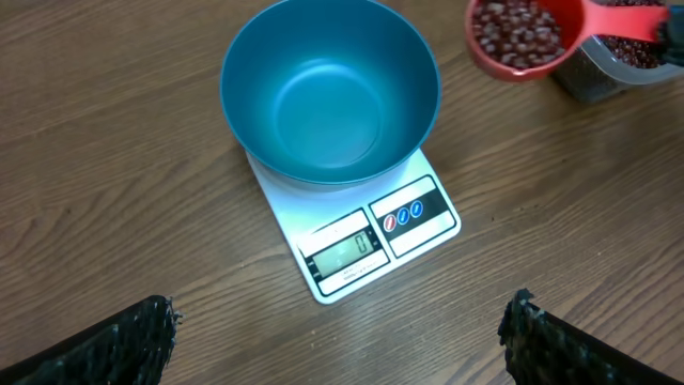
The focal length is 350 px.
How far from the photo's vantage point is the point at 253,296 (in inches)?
12.37

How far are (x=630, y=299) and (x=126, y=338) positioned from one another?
41.8 centimetres

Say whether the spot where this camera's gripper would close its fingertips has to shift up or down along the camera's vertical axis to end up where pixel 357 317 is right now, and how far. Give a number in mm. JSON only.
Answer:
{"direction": "down", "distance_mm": 78}

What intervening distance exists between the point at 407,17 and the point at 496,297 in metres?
0.330

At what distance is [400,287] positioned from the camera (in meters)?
0.323

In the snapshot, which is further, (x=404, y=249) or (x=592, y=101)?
(x=592, y=101)

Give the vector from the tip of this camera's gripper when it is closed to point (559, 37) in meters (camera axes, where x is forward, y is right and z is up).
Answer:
(0.117, 0.135, 0.129)

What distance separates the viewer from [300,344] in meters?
0.305

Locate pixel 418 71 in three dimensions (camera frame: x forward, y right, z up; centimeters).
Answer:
(29.0, 6.3, 10.2)

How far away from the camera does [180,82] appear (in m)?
0.376

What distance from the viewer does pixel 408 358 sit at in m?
0.306

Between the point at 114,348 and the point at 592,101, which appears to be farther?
the point at 592,101

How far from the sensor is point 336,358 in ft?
0.993

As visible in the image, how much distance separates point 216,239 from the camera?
12.89 inches

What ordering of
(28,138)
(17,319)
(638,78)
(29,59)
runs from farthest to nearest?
(29,59) → (28,138) → (638,78) → (17,319)

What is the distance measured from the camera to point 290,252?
327mm

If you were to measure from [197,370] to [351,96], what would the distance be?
28.0 centimetres

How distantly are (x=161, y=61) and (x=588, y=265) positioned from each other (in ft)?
1.625

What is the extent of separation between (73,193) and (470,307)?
1.299 ft

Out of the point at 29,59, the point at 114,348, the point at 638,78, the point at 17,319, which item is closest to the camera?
the point at 114,348

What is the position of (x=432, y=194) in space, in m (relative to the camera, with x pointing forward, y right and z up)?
(0.330, 0.085, -0.001)

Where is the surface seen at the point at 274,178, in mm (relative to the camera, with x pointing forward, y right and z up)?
(317, -63, 14)

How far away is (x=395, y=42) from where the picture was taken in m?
0.299

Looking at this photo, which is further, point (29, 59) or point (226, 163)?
point (29, 59)

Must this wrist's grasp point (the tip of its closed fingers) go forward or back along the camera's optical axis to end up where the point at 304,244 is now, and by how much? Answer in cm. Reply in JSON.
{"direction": "forward", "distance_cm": 21.4}

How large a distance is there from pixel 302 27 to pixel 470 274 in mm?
274

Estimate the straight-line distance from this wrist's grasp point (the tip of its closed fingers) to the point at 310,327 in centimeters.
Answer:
23.2
